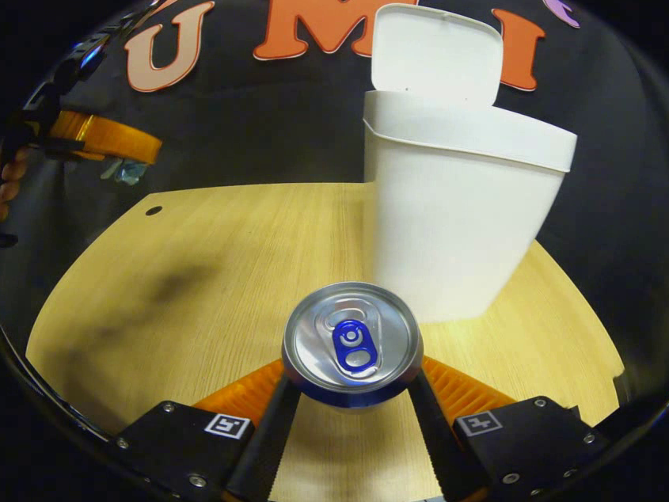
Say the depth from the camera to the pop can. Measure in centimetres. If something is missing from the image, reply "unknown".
10.0
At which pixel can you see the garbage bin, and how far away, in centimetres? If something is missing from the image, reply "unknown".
<450, 220>, 18.3 cm
